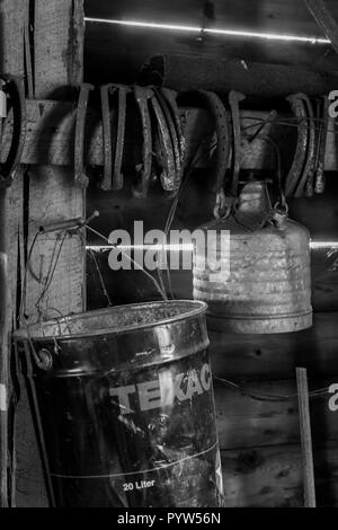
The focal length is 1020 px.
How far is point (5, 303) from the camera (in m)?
1.478
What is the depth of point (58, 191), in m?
1.566
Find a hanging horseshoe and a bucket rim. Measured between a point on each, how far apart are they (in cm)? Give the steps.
Hanging horseshoe: at (147, 142), depth: about 149.3 cm
Bucket rim: at (114, 329), depth: about 138.3 cm
Difference in the image plane: about 27.0 cm
Depth difference = 149.3 - 138.3 = 11.0 cm
Straight-line distance = sqrt(difference in the image plane^2 + depth difference^2) = sqrt(27.0^2 + 11.0^2) = 29.2 cm
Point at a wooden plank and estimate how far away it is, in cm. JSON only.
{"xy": [305, 439], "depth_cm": 175.4}
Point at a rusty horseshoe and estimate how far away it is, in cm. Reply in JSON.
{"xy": [80, 137], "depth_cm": 147.2}
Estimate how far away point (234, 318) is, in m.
1.612
